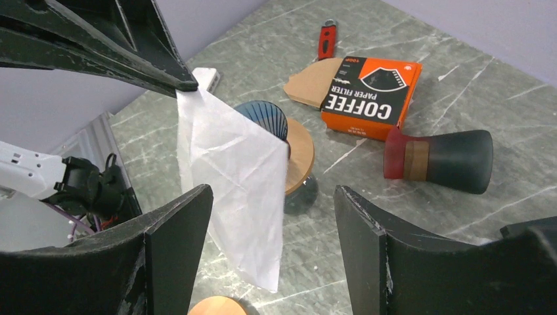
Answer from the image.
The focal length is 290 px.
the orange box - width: 5.3 in
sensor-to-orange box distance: 18.9 in
